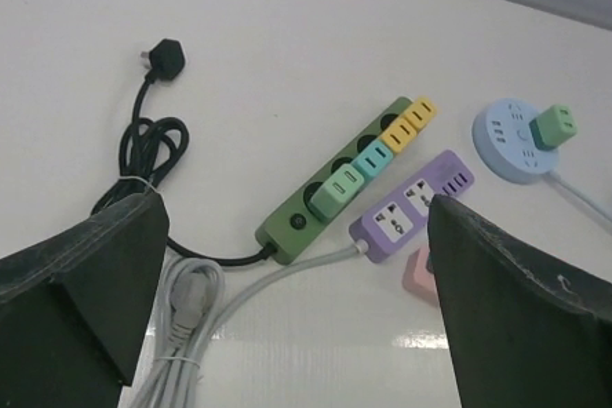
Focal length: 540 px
Q: The green plug at pixel (553, 126): how wide? Reply in plain English.
A: Approximately 51 millimetres.
Q: Which is nearest the camera out of the teal plug at pixel (342, 185) and the green plug at pixel (553, 126)? Reply in plain English.
A: The teal plug, by the look of it.
Q: If you stretched a string from the green plug at pixel (553, 126) straight to the teal plug at pixel (342, 185), how long would it be? Reply in plain English.
A: roughly 309 millimetres
